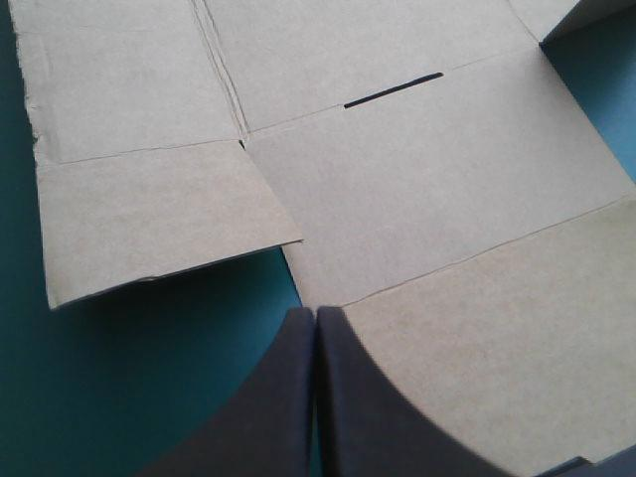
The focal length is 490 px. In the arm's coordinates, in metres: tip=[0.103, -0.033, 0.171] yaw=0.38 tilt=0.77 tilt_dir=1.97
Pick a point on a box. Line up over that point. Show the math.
Box: at (417, 199)
Going straight down, the gripper lands at: (324, 378)
Error right in the picture ≈ 0.047 m
Error up in the picture ≈ 0.080 m
Picture right, in the arm's axes = (cos(yaw), sin(yaw)) = (cos(0.38), sin(0.38)) = (0.929, 0.371)
Picture up, in the arm's axes = (-sin(yaw), cos(yaw)) = (-0.371, 0.929)
Move = error right × picture right + error up × picture up = 0.047 × (0.929, 0.371) + 0.080 × (-0.371, 0.929) = (0.014, 0.092) m
New position = tip + move = (0.103, -0.033) + (0.014, 0.092) = (0.117, 0.059) m
Length of the move = √(0.014² + 0.092²) = 0.093 m
Lined up already (within 0.02 m)? 0.093 ≥ 0.02, so no
